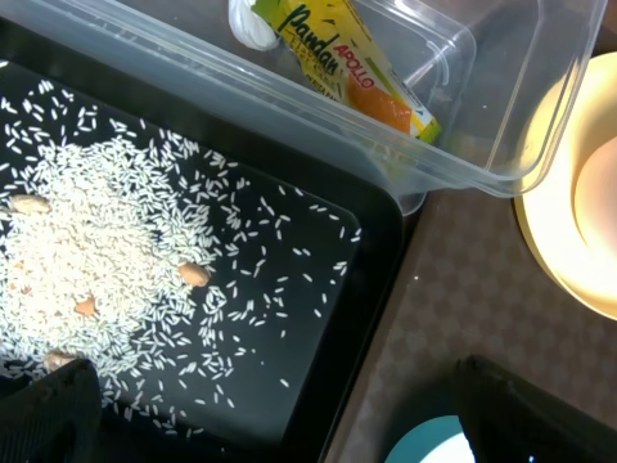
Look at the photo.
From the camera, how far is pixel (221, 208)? 25.2cm.
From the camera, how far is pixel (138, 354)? 23.7cm.
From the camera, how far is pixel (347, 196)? 25.5cm.
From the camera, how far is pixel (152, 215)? 24.2cm.
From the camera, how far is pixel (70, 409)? 7.8cm.
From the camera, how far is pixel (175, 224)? 24.5cm.
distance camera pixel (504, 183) 18.0cm.
